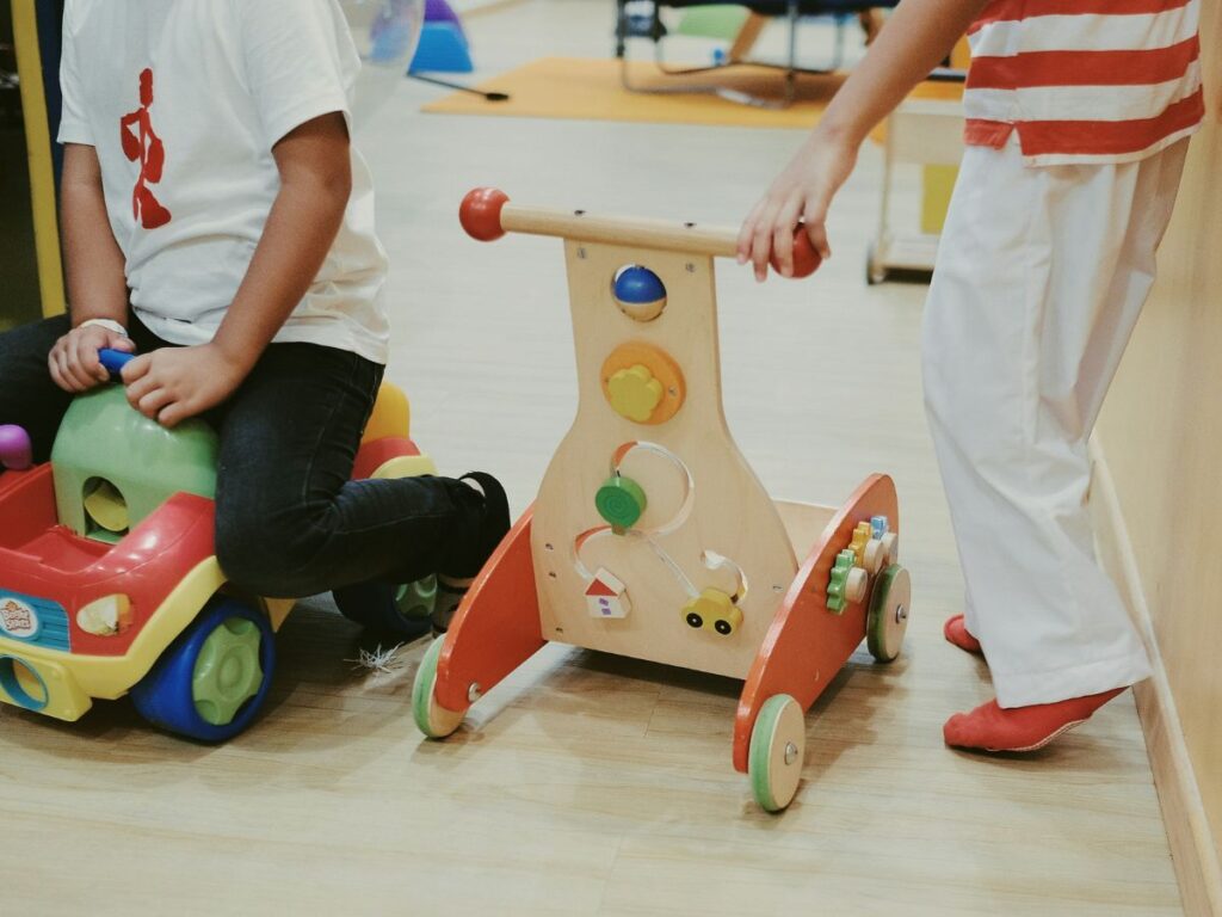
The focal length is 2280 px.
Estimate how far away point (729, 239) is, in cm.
164.9
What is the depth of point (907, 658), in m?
1.97
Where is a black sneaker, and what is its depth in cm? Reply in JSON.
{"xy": [485, 548], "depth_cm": 200.4}
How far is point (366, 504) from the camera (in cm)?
186.1
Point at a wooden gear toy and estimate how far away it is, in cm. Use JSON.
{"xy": [671, 512], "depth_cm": 180.5}
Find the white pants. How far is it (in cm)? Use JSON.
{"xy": [1040, 400], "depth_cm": 172.7}
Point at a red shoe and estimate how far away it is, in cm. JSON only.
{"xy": [1020, 724], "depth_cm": 177.8}
